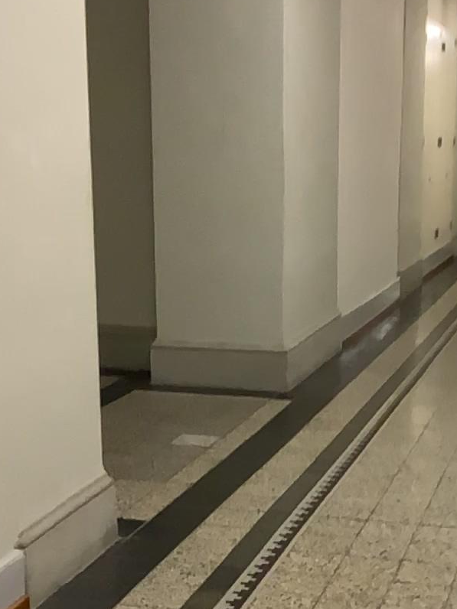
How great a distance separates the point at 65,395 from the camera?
13.4ft

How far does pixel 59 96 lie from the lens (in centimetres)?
394

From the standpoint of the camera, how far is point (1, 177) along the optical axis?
3.66 meters

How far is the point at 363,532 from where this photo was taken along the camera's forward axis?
14.5 feet

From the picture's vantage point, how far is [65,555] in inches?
160

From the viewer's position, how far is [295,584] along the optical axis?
3947mm

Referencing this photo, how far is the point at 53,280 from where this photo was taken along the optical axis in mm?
4007
